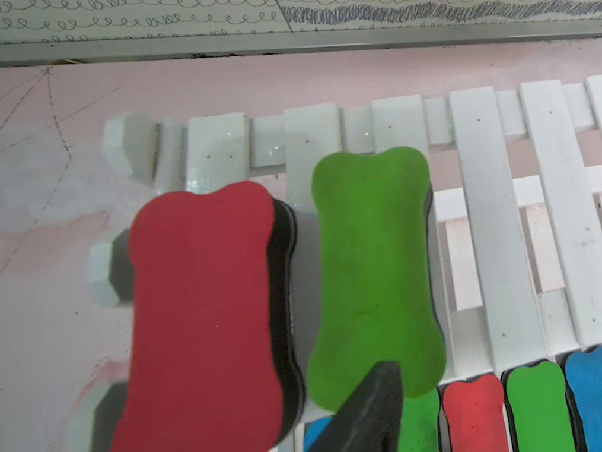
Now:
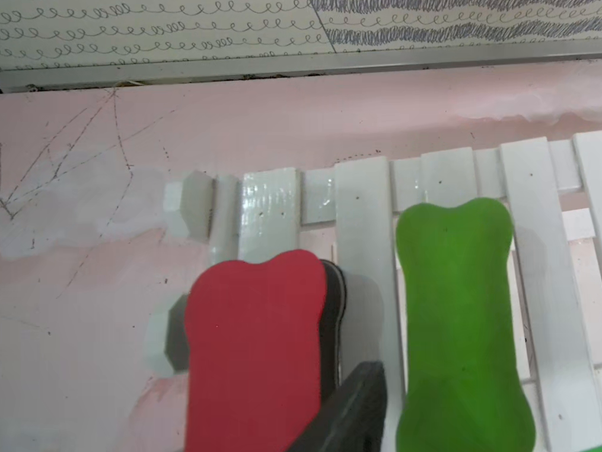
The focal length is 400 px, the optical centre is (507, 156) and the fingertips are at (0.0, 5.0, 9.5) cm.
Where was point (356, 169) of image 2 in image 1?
[306, 114]
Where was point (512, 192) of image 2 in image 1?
[460, 137]
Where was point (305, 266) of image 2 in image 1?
[253, 196]
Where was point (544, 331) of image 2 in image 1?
[490, 262]
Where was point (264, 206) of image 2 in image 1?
[211, 150]
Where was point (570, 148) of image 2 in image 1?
[516, 97]
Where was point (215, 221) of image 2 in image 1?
[159, 165]
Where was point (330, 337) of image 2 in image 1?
[278, 267]
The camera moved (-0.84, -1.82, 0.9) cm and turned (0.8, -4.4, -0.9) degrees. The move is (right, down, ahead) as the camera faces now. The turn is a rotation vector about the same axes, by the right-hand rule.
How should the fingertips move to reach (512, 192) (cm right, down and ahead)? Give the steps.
In image 1: (460, 137)
Lens distortion: small
Without the rotation = (460, 137) rotated by (-0.8, 4.4, 0.9) degrees = (491, 142)
Shift in y = 142 − 192 = -50 px
Pixels from centre = 142 − 156 = -14 px
Depth = (focal length × move down − pixels from centre × move ahead) / shift = (400 × (-1.82) − (-14) × 0.9) / (-50) = (-728 − (-12.6)) / (-50) = -715.4 / (-50) = 14.3 cm
Right of the camera = (x − centre x) × depth / focal length = (512 − 507) × 14.3 / 400 = 0.2 cm
Down from the camera = (y − centre y) × depth / focal length = (192 − 156) × 14.3 / 400 = 1.3 cm
Offset = (right, down, depth) − fingertips = (0.2, 1.3, 14.3) − (0.0, 5.0, 9.5) = (0.2, -3.7, 4.8) cm
Between the fingers? no
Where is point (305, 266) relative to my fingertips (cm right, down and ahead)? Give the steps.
In image 1: (253, 196)
Lens distortion: small
Without the rotation = (253, 196) rotated by (-0.8, 4.4, 0.9) degrees = (293, 196)
Shift in y = 196 − 266 = -70 px
Pixels from centre = 196 − 156 = 40 px
Depth = (focal length × move down − pixels from centre × move ahead) / shift = (400 × (-1.82) − 40 × 0.9) / (-70) = (-728 − 36) / (-70) = -764 / (-70) = 10.9 cm
Right of the camera ≈ -5.5 cm
Down from the camera ≈ 2.8 cm
Offset = (right, down, depth) − fingertips = (-5.5, 2.8, 10.9) − (0.0, 5.0, 9.5) = (-5.5, -2.2, 1.4) cm
Between the fingers? no
